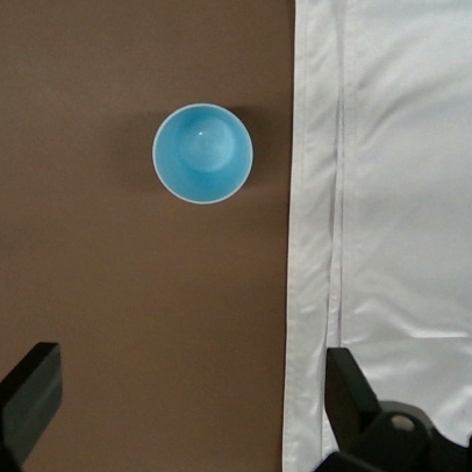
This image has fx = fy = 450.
Operator: If the left half of the photo were blacked out, could you still see the part of the cloth at (x=440, y=234)? Return JSON.
Robot: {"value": "yes"}
Operator: To drop the cloth at (x=440, y=234) out of the shot soonest, which way should the camera pan, left or right? Return JSON.
Robot: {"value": "left"}
